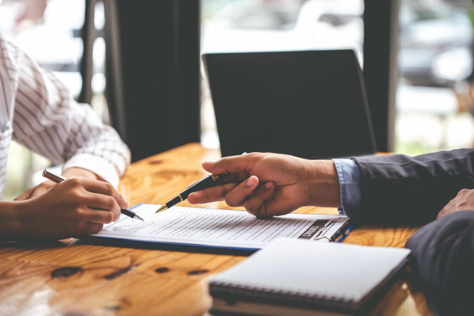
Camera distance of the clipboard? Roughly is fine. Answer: 30 inches
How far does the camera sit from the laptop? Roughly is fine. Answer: 46 inches
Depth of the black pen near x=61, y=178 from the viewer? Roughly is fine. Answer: 34 inches
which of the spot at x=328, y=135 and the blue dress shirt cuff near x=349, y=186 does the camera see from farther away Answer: the spot at x=328, y=135
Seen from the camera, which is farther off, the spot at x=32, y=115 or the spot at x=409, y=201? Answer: the spot at x=32, y=115
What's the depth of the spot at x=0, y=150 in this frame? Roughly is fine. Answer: 42 inches
